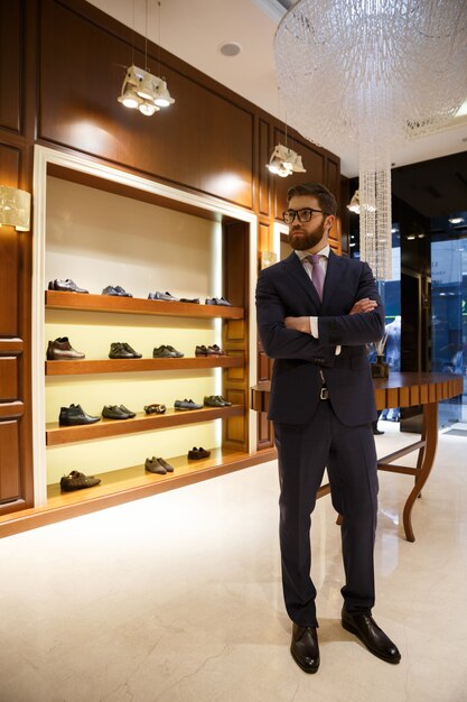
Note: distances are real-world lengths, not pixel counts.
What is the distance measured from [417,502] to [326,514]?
74 cm

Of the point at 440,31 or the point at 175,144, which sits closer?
the point at 440,31

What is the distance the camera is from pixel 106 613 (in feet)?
6.36

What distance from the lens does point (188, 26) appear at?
372 cm

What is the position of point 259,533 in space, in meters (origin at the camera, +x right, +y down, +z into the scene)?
(0.16, 1.11, 2.84)

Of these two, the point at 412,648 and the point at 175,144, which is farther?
the point at 175,144

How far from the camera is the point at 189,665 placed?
5.27 ft

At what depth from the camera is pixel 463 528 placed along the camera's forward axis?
2.88m

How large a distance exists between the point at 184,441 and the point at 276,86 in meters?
3.67

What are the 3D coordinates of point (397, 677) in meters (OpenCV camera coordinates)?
(0.54, 1.08, 1.53)

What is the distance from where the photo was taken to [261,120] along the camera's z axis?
5023 mm

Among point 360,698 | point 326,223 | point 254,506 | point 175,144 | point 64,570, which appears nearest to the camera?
point 360,698

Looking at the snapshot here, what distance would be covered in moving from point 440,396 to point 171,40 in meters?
3.56

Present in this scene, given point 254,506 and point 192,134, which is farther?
point 192,134

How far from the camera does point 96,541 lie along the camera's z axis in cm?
274

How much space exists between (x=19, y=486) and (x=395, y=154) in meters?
5.90

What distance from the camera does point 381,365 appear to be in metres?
3.28

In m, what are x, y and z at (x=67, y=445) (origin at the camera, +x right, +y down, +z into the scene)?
(-1.35, 0.77, 3.77)

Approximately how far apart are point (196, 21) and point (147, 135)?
936mm

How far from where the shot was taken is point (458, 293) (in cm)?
656

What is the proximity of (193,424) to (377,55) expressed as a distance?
351 cm

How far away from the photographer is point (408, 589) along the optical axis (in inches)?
83.9

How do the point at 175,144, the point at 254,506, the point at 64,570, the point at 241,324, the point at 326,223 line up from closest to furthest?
the point at 326,223, the point at 64,570, the point at 254,506, the point at 175,144, the point at 241,324
